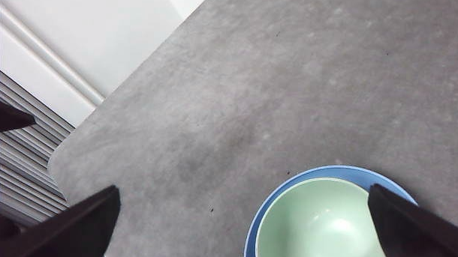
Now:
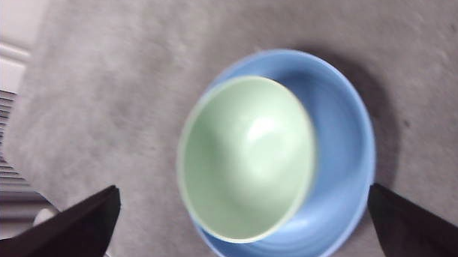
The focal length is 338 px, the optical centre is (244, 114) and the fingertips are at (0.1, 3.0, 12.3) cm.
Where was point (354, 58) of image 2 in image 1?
[425, 197]
